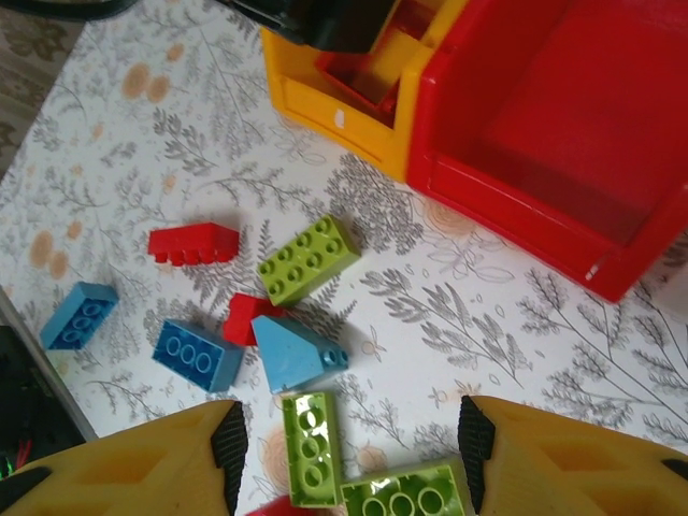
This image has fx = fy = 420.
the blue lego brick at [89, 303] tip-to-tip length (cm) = 7
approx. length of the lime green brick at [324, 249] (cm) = 6
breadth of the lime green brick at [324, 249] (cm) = 3
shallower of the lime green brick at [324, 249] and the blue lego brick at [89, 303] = lime green brick
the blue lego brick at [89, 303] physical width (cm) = 4
